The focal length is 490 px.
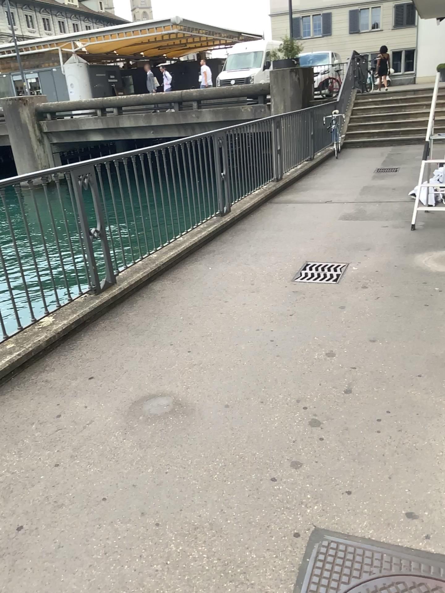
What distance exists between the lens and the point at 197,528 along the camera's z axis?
1.87m

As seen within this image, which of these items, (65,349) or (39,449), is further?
(65,349)

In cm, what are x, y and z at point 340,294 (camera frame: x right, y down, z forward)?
(94, 3, 388)

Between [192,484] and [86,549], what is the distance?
480 millimetres

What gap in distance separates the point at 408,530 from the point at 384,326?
5.45 ft

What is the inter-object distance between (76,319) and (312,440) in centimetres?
217

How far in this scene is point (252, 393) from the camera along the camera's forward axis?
106 inches

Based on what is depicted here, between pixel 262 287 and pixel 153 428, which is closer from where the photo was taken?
pixel 153 428

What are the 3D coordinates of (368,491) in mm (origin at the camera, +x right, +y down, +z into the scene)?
(585, 800, 1964)

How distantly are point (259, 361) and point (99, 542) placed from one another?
4.72ft

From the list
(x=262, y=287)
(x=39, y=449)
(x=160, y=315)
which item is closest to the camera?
(x=39, y=449)

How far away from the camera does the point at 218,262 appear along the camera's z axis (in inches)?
193

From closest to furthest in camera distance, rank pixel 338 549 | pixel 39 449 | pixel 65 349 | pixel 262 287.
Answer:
pixel 338 549
pixel 39 449
pixel 65 349
pixel 262 287

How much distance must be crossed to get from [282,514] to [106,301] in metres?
2.61

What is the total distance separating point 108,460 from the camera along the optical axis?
7.43 ft

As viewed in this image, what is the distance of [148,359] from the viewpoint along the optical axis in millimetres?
3143

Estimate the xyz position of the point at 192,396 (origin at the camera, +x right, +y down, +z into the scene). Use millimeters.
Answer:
(-159, 582, 2707)

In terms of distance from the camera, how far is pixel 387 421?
235cm

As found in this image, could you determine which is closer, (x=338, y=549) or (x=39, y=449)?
(x=338, y=549)

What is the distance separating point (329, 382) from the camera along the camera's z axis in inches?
107

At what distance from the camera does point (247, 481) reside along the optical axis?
2.07m

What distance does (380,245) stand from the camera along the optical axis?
193 inches

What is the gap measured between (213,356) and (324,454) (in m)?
1.09
